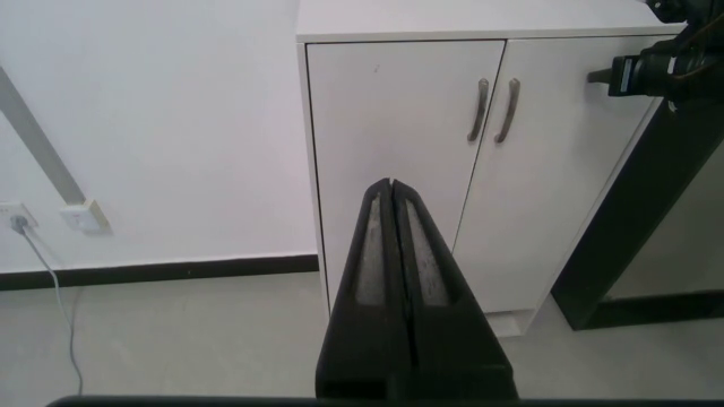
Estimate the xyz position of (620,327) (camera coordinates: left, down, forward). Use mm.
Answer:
(-682, 312, 956)

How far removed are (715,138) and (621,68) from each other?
0.29 m

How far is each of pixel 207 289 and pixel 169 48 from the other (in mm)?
634

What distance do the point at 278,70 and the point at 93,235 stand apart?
2.115 feet

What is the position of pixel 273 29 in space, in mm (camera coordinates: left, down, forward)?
(147, -304, 629)

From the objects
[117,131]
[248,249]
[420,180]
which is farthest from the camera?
[248,249]

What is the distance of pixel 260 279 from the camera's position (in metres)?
1.03

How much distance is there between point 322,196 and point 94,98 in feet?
1.64

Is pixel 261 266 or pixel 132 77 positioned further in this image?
pixel 261 266

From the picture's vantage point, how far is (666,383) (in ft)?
2.83

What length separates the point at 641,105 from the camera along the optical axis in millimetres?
501

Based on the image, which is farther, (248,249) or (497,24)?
(248,249)

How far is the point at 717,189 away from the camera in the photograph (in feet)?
2.07

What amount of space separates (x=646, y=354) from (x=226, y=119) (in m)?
1.13

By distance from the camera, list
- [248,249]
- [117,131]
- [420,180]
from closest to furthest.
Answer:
[420,180], [117,131], [248,249]

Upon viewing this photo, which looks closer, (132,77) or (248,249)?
(132,77)

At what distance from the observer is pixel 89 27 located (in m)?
0.60

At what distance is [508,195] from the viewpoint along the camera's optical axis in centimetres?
58.6

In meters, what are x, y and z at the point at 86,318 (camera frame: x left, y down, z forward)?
(0.707, 0.287, 0.955)

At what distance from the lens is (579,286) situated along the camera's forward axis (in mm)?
885

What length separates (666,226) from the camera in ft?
2.22

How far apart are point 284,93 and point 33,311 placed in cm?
90.3

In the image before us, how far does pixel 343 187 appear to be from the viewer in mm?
527
